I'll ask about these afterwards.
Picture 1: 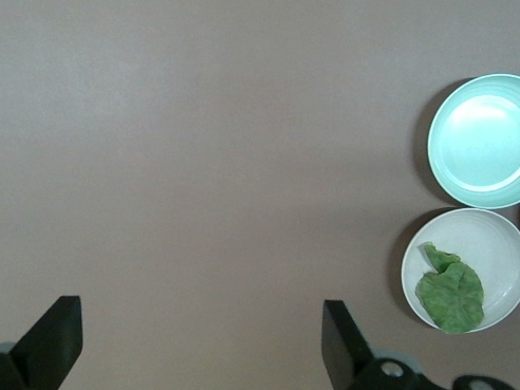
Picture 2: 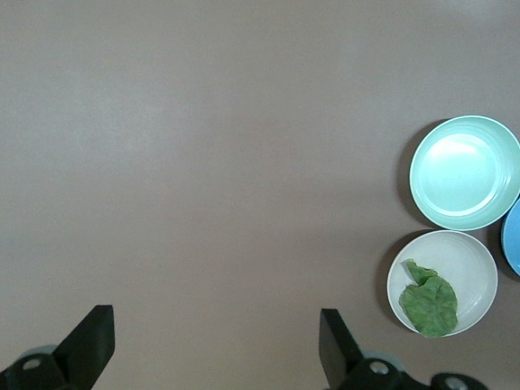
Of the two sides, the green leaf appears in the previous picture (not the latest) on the right.
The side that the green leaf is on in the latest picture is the right.
